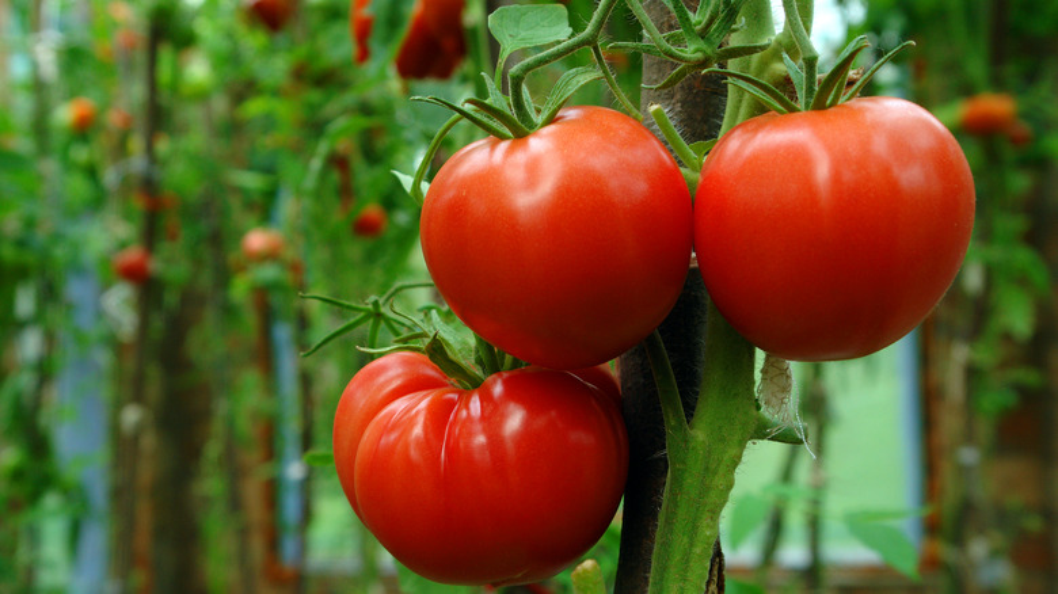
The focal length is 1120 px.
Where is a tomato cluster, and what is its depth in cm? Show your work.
Position in the image: (611, 282)
Endpoints: (345, 483), (936, 120)
Apparent span = sqrt((936 - 345)^2 + (483 - 120)^2) = 694 px
Real span ≈ 18.4 cm
Distance from the camera = focal length * real span / apparent span = 1120 * 18.4 / 694 = 29.7 cm
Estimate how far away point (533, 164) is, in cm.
29.8
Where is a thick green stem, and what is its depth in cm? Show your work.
Position in the image: (674, 139)
Endpoints: (651, 106), (697, 171)
Apparent span = sqrt((697 - 651)^2 + (171 - 106)^2) = 80 px
Real span ≈ 2.3 cm
Distance from the camera = focal length * real span / apparent span = 1120 * 2.3 / 80 = 32.2 cm
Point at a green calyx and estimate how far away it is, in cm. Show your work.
Position in the image: (811, 84)
Endpoints: (706, 71), (912, 44)
Apparent span = sqrt((912 - 706)^2 + (71 - 44)^2) = 208 px
Real span ≈ 5.5 cm
Distance from the camera = focal length * real span / apparent span = 1120 * 5.5 / 208 = 29.6 cm
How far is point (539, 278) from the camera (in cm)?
29.5
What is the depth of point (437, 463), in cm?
33.7
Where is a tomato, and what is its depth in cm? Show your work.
Position in the image: (480, 467)
Endpoints: (334, 453), (624, 480)
Apparent span = sqrt((624 - 334)^2 + (480 - 453)^2) = 291 px
Real span ≈ 8.7 cm
Distance from the camera = focal length * real span / apparent span = 1120 * 8.7 / 291 = 33.5 cm
